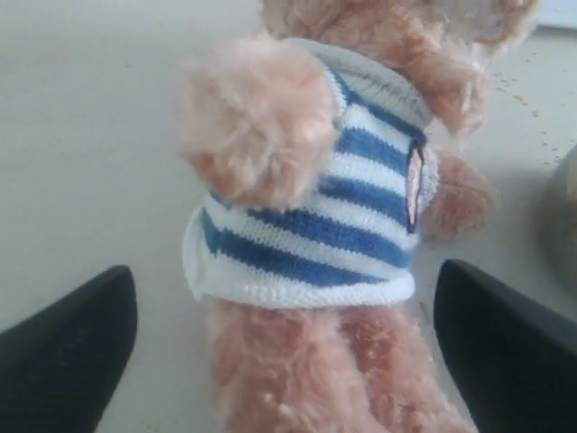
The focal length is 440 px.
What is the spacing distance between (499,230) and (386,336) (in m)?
0.142

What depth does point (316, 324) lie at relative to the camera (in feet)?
0.495

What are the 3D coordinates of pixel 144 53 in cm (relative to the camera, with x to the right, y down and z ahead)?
(-8.6, -8.7, 27.2)

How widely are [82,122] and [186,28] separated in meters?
0.087

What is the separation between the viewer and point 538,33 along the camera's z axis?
0.331 metres

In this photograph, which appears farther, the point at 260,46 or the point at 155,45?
the point at 155,45

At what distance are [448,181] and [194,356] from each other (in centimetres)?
16.8

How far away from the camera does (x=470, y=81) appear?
164mm

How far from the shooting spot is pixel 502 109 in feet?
1.006

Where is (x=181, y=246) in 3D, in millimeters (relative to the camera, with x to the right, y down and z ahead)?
(-58, 28, 244)

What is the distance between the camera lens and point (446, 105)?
16.9cm

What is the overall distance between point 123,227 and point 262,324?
0.417 feet

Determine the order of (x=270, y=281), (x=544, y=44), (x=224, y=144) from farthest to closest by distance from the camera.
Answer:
(x=544, y=44), (x=270, y=281), (x=224, y=144)

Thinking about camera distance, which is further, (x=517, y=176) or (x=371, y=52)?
(x=517, y=176)

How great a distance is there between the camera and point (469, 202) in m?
0.259

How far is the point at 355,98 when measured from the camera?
157 mm

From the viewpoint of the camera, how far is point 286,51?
0.353 ft

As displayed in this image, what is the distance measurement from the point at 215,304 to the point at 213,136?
0.241 feet

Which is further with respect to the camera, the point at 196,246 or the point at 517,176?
the point at 517,176

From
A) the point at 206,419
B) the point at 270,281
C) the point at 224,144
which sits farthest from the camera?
the point at 206,419

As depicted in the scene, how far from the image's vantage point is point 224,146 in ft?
0.343

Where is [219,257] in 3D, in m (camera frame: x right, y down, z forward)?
(-0.023, 0.021, 0.154)

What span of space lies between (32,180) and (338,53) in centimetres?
18.0
